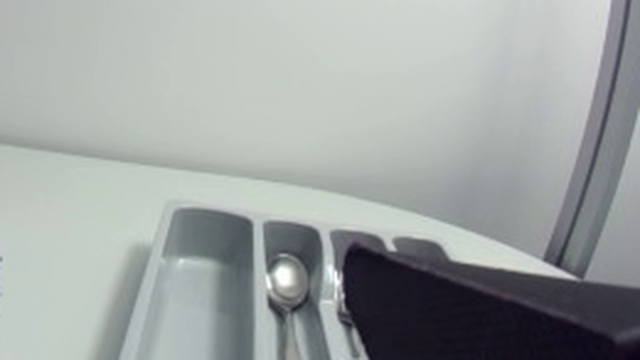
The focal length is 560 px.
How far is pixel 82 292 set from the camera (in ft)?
1.45

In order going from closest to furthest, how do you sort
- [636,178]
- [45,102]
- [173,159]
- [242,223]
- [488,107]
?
[242,223] → [45,102] → [173,159] → [488,107] → [636,178]

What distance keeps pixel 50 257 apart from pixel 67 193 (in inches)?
6.22

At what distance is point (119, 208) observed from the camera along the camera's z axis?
61.3 centimetres

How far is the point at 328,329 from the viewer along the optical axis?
44.1cm

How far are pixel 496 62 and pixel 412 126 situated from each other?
0.18 m

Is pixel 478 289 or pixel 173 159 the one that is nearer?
pixel 478 289

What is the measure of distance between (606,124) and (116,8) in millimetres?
681

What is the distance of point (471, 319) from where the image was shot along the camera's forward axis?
80 millimetres

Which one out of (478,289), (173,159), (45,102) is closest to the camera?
(478,289)

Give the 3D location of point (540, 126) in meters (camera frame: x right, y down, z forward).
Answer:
(0.390, -0.080, 0.927)

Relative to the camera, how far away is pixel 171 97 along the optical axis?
2.489 ft

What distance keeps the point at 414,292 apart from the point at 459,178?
0.85m

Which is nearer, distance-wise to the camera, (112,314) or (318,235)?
(112,314)

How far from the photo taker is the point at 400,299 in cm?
9.9

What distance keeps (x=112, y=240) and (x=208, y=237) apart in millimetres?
102

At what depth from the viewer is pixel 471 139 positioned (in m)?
0.90

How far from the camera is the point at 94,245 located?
51.9 centimetres

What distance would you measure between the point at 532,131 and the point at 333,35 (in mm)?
401

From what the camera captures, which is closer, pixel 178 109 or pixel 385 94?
pixel 178 109

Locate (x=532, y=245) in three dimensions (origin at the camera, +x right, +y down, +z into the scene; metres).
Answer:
(0.411, 0.129, 1.014)

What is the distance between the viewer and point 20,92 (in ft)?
2.30

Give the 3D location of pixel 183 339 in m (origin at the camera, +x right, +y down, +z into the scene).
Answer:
(-0.102, 0.126, 0.419)
